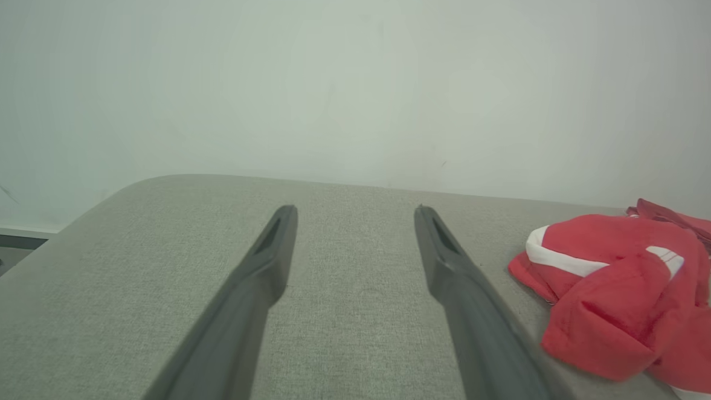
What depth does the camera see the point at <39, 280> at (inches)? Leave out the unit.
9.9
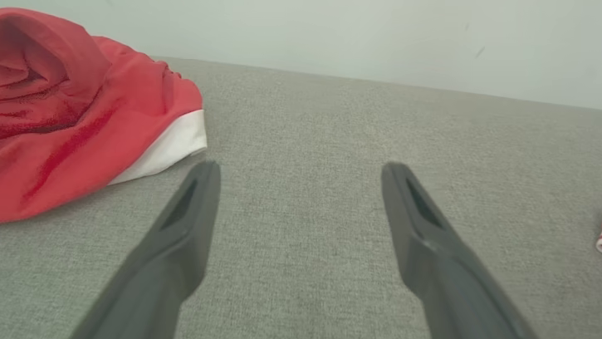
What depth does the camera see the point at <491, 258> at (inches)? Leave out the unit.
9.5
